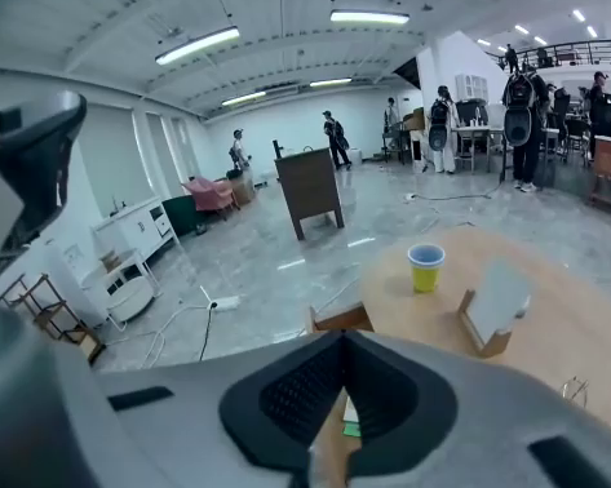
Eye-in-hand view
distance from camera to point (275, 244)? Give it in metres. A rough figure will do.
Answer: The depth is 1.92 metres.
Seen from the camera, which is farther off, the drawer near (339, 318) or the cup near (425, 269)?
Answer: I think the drawer.
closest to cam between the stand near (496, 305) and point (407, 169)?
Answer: It's the stand near (496, 305).
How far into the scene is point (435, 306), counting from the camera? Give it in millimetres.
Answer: Close to 314 millimetres.
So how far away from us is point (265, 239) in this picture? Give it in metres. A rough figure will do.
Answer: It's roughly 2.12 metres from the lens.
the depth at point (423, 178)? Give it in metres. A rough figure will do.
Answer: Maybe 2.71 metres.
